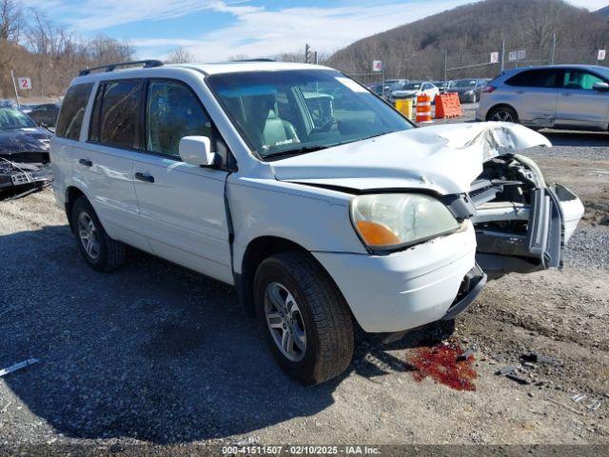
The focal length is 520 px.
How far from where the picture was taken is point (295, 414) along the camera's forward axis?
297 centimetres

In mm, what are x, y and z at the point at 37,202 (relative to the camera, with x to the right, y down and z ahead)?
(-4593, -450, 8953)

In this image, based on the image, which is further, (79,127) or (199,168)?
(79,127)

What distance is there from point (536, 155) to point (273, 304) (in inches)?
354

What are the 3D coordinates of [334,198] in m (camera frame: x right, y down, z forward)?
(0.16, -0.16, 2.72)

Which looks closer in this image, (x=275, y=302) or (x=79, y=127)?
(x=275, y=302)

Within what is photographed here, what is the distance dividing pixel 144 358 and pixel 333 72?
2818 millimetres

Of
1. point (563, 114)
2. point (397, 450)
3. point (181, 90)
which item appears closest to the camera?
point (397, 450)

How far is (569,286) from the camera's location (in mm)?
4332

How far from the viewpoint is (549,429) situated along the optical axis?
270 centimetres

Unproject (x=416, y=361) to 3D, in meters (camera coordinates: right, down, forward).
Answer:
(0.73, 0.87, 3.40)

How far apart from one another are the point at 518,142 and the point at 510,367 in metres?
1.53

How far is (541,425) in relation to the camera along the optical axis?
2.73 meters

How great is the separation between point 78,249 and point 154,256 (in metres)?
1.95

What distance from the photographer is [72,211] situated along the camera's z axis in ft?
18.3

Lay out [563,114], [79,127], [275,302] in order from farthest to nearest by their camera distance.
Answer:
[563,114] > [79,127] > [275,302]

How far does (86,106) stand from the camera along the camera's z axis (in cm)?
517

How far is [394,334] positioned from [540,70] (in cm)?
1184

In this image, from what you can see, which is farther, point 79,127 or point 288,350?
point 79,127

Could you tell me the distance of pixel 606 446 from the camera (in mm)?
2559

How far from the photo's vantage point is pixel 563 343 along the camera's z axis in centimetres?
346

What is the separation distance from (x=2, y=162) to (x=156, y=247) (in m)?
6.41

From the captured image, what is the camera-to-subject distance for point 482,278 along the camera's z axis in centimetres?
303
